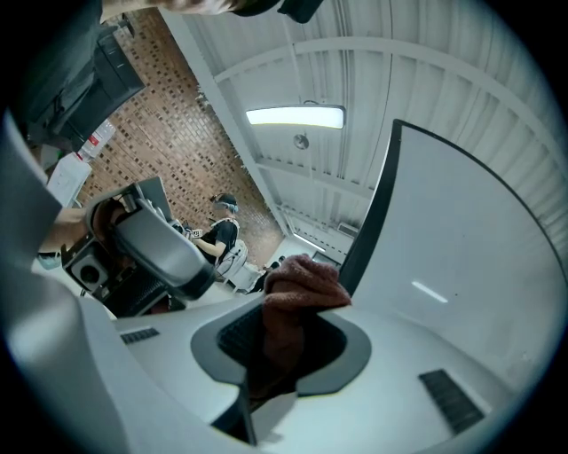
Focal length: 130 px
distance from camera to the point at (327,198)?
A) 3.6 m B) 2.5 m
=> B
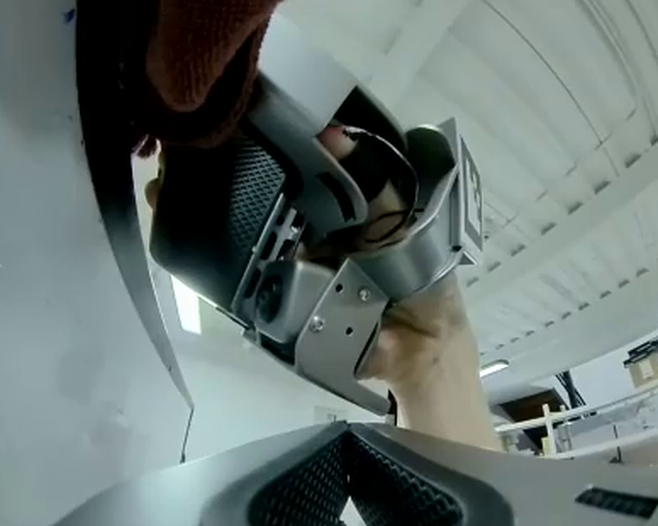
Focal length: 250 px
distance from camera to the point at (541,313)?
A) 2.1 m B) 4.0 m
=> A
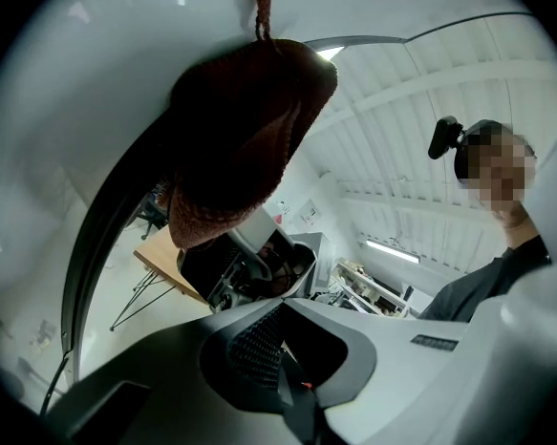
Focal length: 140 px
distance from camera to the point at (332,145)?
A) 2.1 m B) 3.8 m
=> A
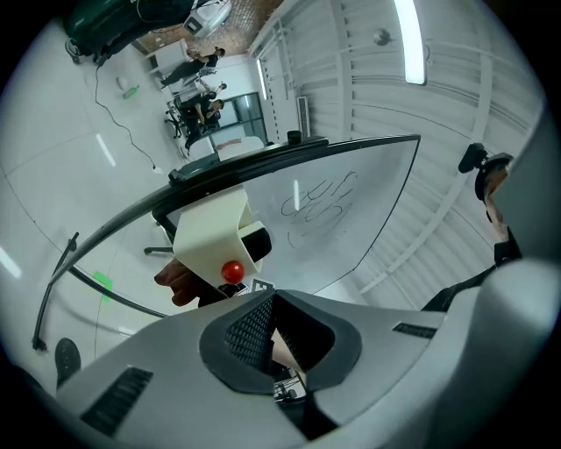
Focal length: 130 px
distance from camera to the point at (167,304)?
A) 1.4 m B) 0.8 m
=> B
